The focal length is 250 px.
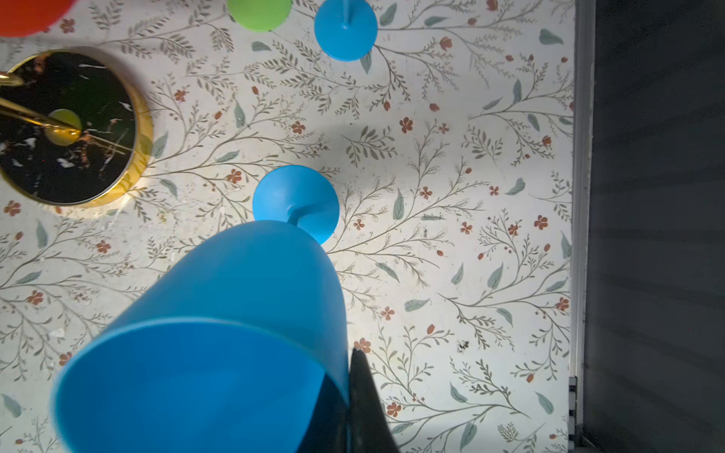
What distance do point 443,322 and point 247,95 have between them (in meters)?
0.339

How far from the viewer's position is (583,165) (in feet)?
1.184

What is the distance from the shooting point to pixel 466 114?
306 mm

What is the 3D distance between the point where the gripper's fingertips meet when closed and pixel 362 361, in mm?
12

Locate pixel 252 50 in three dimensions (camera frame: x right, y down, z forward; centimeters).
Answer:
(-11.2, -18.7, 29.6)

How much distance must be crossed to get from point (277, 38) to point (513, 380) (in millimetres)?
471

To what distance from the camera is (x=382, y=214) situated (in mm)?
300

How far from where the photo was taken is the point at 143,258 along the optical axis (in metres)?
0.287

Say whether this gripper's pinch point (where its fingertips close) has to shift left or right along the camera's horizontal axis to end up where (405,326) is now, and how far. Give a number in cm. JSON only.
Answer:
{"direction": "right", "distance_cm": 6.7}

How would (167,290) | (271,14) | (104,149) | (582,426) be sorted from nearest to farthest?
(167,290), (104,149), (271,14), (582,426)

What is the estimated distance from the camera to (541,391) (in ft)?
0.995

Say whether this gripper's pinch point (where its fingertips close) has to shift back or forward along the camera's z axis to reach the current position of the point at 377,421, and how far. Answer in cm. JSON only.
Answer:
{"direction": "back", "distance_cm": 3.1}

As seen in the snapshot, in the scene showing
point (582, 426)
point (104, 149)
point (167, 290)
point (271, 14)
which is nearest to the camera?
point (167, 290)

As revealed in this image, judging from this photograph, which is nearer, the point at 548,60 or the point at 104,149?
the point at 104,149

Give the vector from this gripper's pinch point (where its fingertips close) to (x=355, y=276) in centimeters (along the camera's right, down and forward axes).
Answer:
(0.8, 1.1, 20.3)

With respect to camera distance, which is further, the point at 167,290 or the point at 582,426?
the point at 582,426

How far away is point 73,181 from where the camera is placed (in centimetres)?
26.6

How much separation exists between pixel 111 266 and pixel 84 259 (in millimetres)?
31

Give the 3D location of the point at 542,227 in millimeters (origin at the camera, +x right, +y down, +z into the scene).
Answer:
(235, 8, 307)

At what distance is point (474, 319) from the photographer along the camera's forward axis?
11.89 inches

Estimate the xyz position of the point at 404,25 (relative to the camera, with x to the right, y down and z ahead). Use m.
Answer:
(0.067, -0.220, 0.305)

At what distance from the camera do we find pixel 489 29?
309 millimetres

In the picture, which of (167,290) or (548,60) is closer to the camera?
(167,290)

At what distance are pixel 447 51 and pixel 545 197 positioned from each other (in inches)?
8.03

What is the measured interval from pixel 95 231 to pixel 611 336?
2.090 ft

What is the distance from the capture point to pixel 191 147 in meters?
0.292

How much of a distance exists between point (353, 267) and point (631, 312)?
1.111 ft
